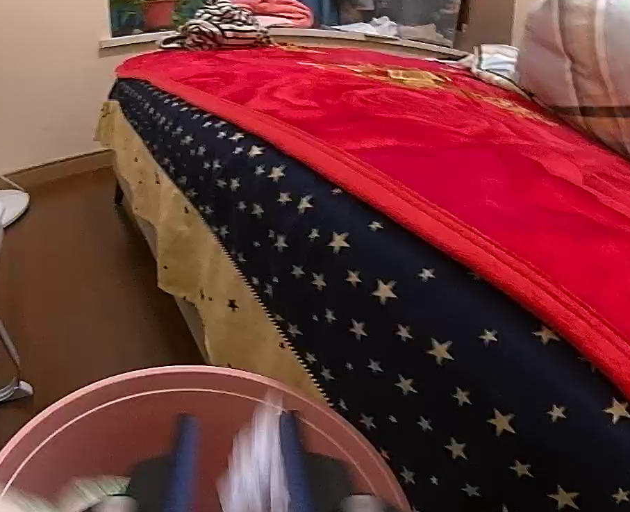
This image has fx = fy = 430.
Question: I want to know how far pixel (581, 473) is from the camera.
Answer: Around 11.7 cm.

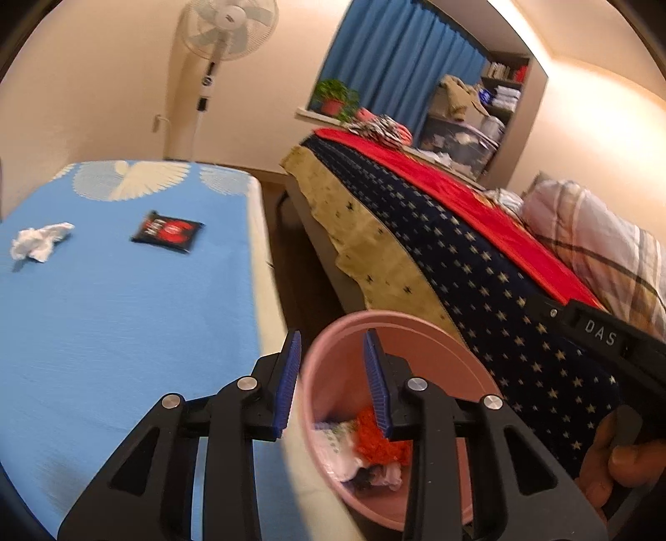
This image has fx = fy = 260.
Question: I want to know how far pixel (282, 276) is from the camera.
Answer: Around 91.9 cm.

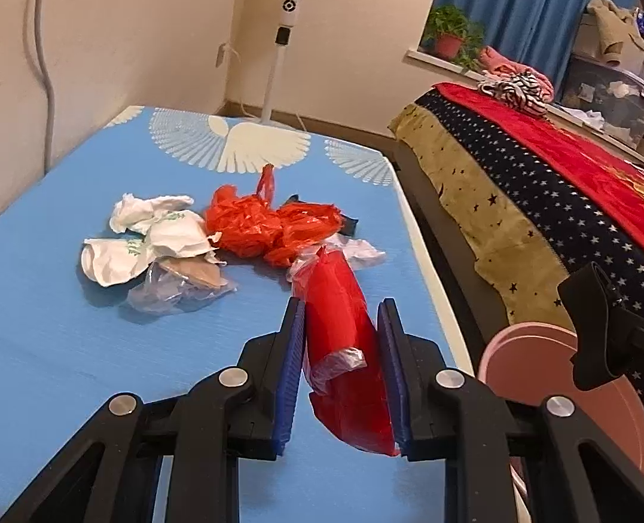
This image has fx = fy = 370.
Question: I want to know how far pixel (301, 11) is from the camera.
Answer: Around 126.7 cm.

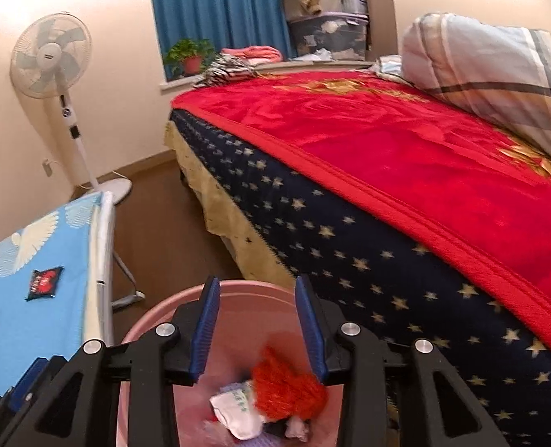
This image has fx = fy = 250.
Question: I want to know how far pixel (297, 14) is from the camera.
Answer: Around 168.6 cm.

